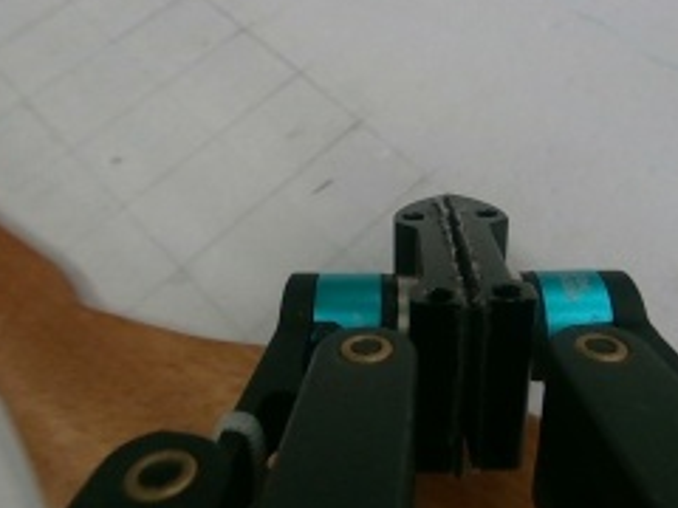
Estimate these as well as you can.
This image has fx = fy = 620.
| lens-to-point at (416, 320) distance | 7 cm |
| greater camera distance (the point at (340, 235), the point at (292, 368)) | the point at (340, 235) |
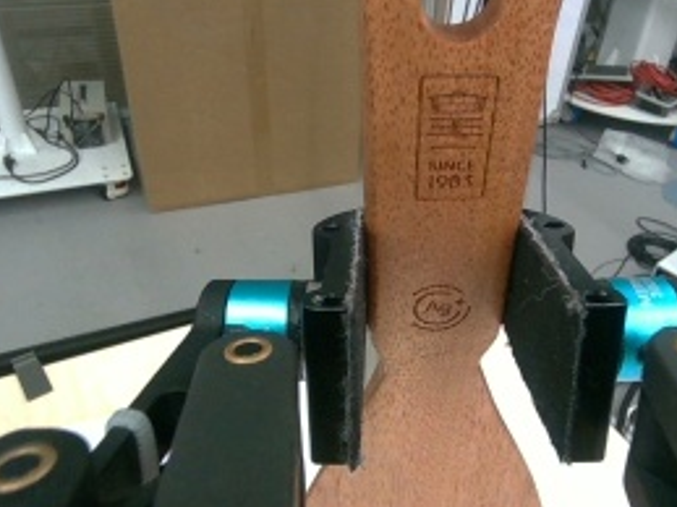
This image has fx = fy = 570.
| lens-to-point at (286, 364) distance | 7 cm |
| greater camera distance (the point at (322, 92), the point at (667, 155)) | the point at (667, 155) |
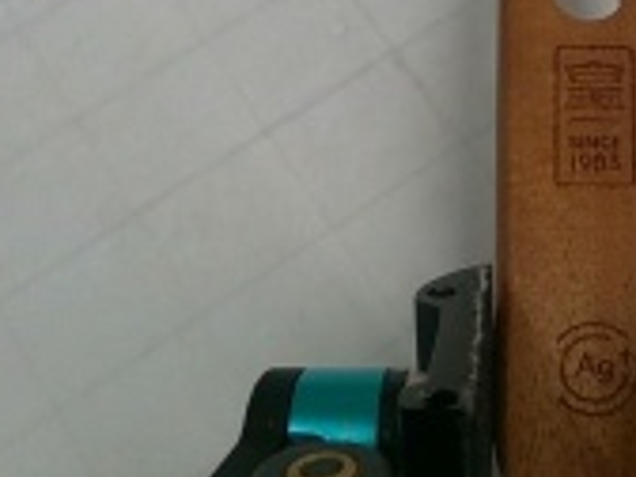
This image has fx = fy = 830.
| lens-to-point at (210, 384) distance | 12 cm |
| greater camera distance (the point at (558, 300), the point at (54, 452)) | the point at (54, 452) |
